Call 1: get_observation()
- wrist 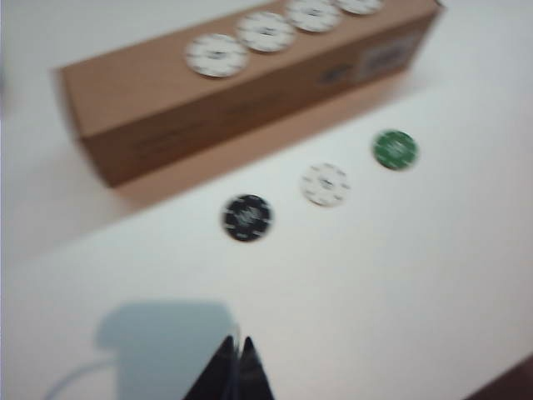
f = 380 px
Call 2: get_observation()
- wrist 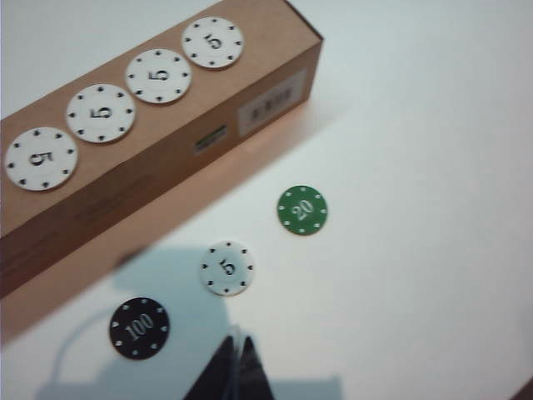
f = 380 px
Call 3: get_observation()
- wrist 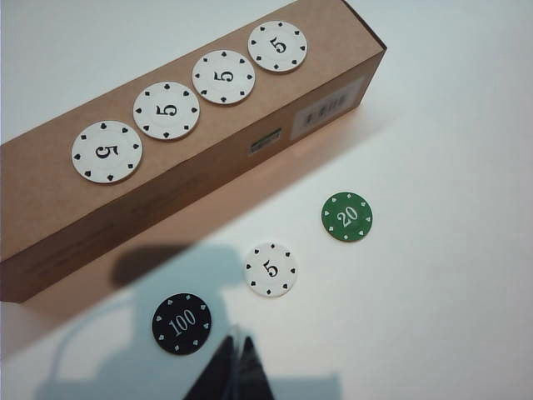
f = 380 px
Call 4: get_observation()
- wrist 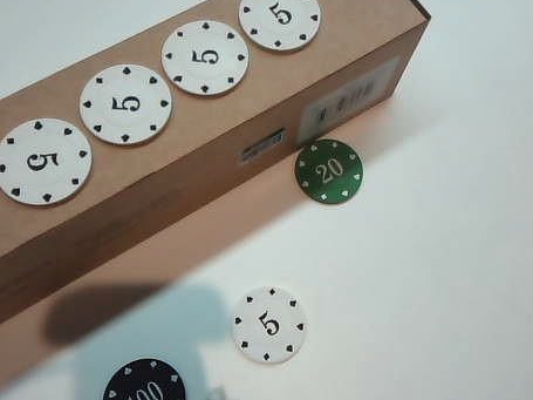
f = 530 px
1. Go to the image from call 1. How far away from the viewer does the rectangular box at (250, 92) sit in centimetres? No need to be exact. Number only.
28
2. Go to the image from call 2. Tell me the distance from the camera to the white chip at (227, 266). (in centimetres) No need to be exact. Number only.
27
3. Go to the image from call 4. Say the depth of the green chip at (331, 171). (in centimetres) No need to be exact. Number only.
30
